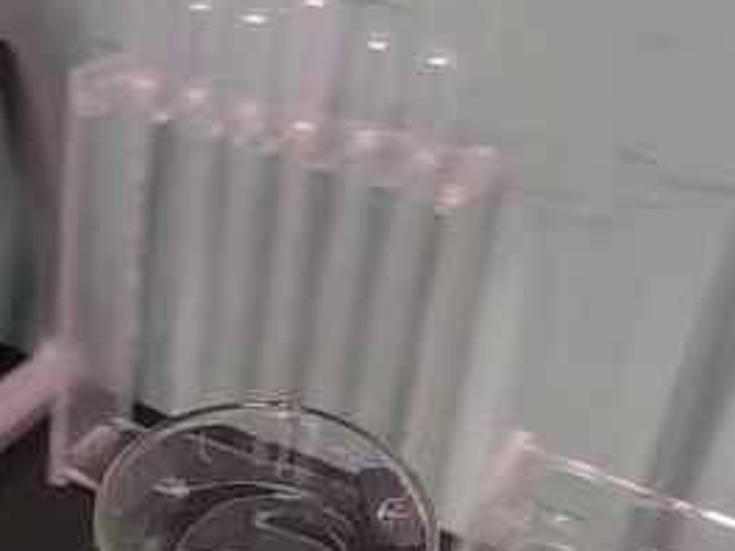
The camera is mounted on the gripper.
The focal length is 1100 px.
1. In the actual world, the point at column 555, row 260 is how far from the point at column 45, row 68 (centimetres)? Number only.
22
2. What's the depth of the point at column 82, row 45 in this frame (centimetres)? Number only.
48
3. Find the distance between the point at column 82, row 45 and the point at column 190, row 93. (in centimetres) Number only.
10
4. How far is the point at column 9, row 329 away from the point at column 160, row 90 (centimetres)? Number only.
22
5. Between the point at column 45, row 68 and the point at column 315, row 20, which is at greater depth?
point at column 45, row 68
